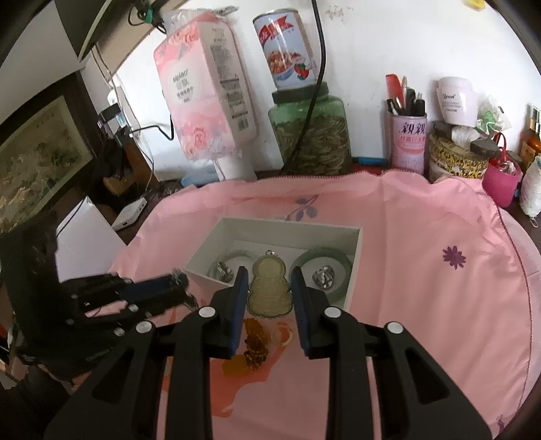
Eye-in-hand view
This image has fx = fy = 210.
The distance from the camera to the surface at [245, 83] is 32.8 centimeters.
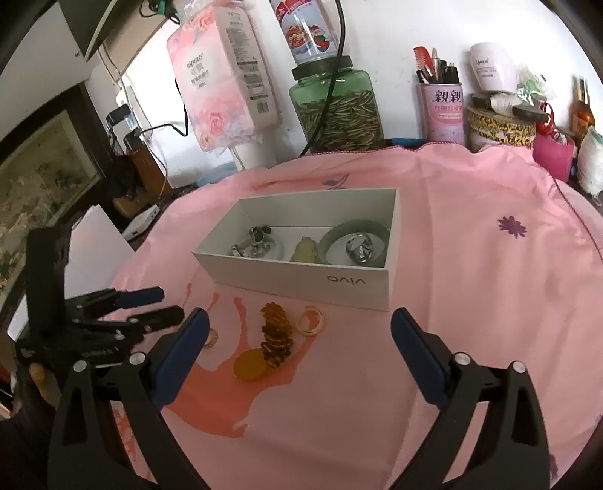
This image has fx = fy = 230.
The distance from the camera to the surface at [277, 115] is 35.5 centimeters.
